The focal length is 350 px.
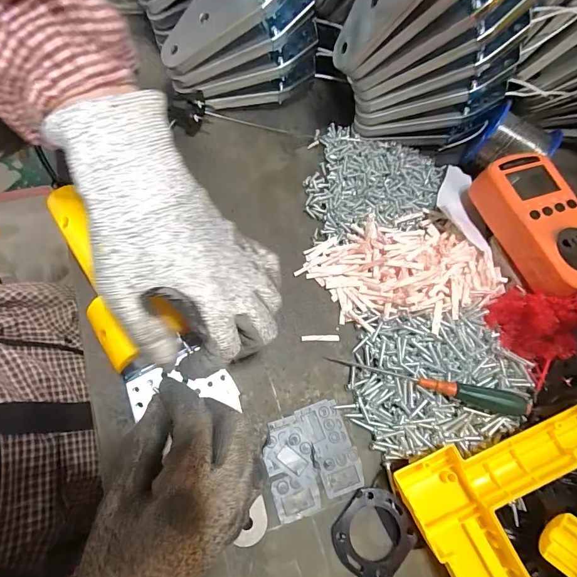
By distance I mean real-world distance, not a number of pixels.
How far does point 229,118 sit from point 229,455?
1.064 ft

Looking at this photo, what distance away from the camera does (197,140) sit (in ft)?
1.19

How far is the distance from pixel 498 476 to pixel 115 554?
0.25 meters

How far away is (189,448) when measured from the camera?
0.18 meters

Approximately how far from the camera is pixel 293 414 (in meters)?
0.27

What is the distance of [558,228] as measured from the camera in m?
0.30

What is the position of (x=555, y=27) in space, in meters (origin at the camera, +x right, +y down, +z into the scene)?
(0.225, -0.218, 0.323)

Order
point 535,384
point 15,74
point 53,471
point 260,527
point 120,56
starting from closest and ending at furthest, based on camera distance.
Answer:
point 15,74 < point 120,56 < point 260,527 < point 535,384 < point 53,471

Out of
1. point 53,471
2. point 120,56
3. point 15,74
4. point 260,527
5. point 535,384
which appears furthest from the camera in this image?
point 53,471

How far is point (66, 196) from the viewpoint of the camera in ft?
0.88

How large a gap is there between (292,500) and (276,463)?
0.03 metres

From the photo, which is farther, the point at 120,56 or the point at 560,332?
the point at 560,332

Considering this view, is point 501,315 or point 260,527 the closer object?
point 260,527

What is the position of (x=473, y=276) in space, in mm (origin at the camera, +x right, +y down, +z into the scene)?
(159, -9, 310)

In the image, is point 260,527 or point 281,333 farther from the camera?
point 281,333

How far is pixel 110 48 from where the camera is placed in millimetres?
177

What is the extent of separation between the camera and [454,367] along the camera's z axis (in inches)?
11.15

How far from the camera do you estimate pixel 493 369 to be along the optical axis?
11.08 inches

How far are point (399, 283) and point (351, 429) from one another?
5.05 inches

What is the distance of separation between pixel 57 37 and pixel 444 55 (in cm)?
27.7

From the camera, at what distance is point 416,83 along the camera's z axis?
32.7cm

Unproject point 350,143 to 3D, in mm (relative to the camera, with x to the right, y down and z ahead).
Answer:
(63, -145, 374)

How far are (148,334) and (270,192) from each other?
7.95 inches
